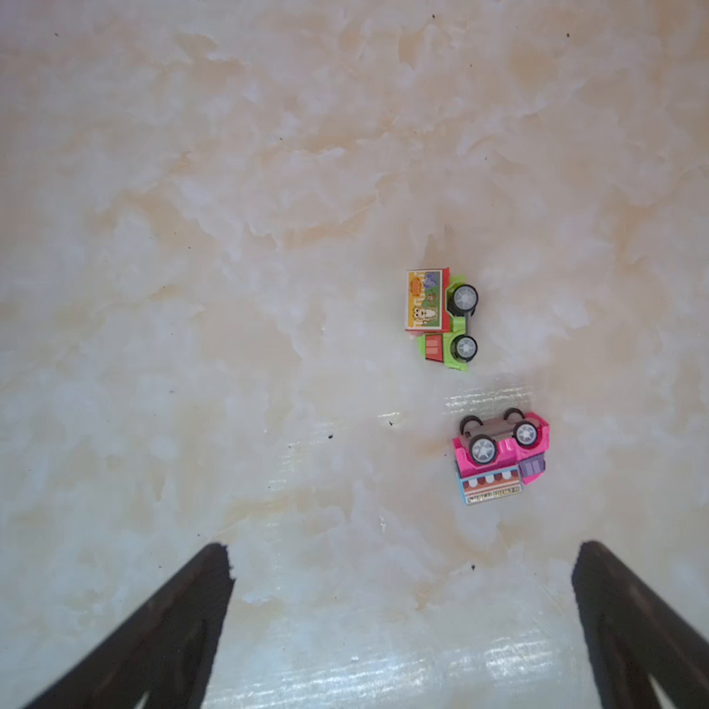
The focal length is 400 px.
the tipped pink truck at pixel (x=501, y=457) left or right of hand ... Right
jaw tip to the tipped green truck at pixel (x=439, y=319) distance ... 0.119 metres
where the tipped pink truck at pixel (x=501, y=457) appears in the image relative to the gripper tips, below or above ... Above
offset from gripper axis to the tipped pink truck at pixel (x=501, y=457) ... Right: 0.050 metres; down: 0.047 metres
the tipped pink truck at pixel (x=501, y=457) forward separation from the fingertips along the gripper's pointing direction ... 0.084 metres
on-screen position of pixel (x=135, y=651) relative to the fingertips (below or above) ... Below
